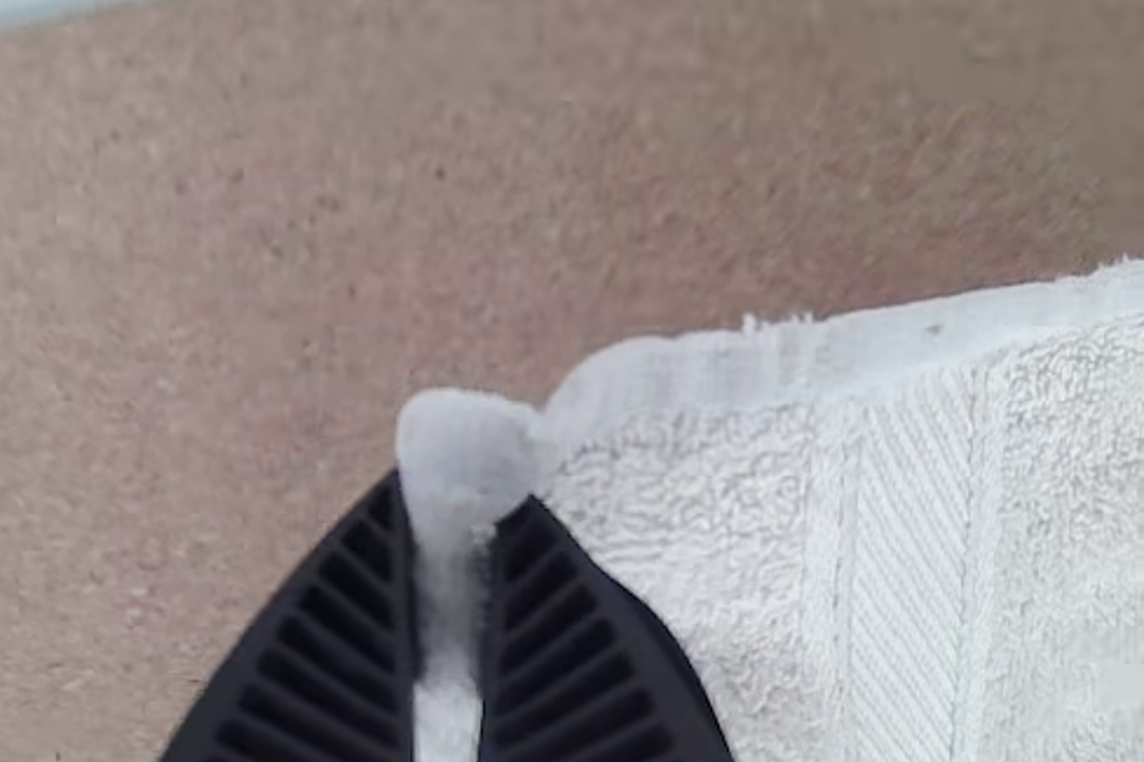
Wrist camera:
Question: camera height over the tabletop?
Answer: About 17.2 centimetres.

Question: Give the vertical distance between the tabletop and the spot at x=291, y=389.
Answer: About 0.0 centimetres.

